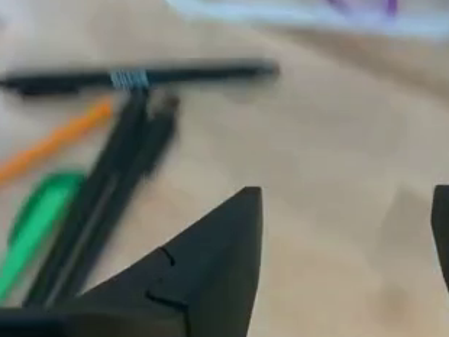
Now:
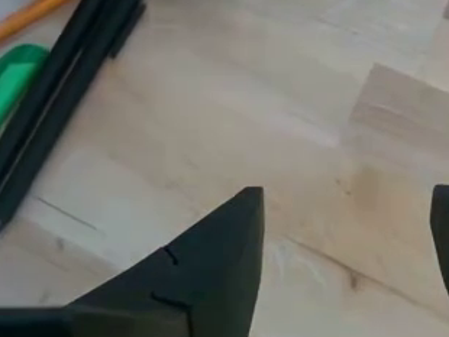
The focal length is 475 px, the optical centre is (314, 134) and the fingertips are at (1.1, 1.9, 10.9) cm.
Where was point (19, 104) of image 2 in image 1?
[60, 227]
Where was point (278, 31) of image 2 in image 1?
[311, 153]
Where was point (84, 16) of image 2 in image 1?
[120, 141]
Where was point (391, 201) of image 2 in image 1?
[417, 316]
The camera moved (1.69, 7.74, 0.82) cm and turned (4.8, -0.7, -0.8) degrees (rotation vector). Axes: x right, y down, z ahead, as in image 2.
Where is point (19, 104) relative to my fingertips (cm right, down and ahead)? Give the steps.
In image 1: (60, 227)
Lens distortion: small
Without the rotation = (60, 227) rotated by (-4.8, 0.7, 0.8) degrees = (61, 265)
Parallax in y = 265 − 104 = 161 px
Pixels from centre = 265 − 134 = 131 px
Depth = (focal length × move down − pixels from centre × move ahead) ÷ parallax = (475 × 7.74 − 131 × 0.82) ÷ 161 = (3676.5 − 107.42) ÷ 161 = 3569.08 ÷ 161 = 22.2 cm
Right of the camera ≈ -14.0 cm
Down from the camera ≈ -1.4 cm
From the fingertips = (right, down, depth) − fingertips = (-14.0, -1.4, 22.2) − (1.1, 1.9, 10.9) = (-15.1, -3.3, 11.3) cm
Between the fingers? no
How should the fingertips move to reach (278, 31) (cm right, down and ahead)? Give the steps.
In image 1: (311, 153)
Lens distortion: small
Without the rotation = (311, 153) rotated by (-4.8, 0.7, 0.8) degrees = (316, 193)
Parallax in y = 193 − 31 = 162 px
Pixels from centre = 193 − 134 = 59 px
Depth = (focal length × move down − pixels from centre × move ahead) ÷ parallax = (475 × 7.74 − 59 × 0.82) ÷ 162 = (3676.5 − 48.38) ÷ 162 = 3628.12 ÷ 162 = 22.4 cm
Right of the camera = (x − centre x) × depth ÷ focal length = (278 − 314) × 22.4 ÷ 475 = -1.7 cm
Down from the camera = (y − centre y) × depth ÷ focal length = (31 − 134) × 22.4 ÷ 475 = -4.9 cm
From the fingertips = (right, down, depth) − fingertips = (-1.7, -4.9, 22.4) − (1.1, 1.9, 10.9) = (-2.8, -6.8, 11.5) cm
Between the fingers? no
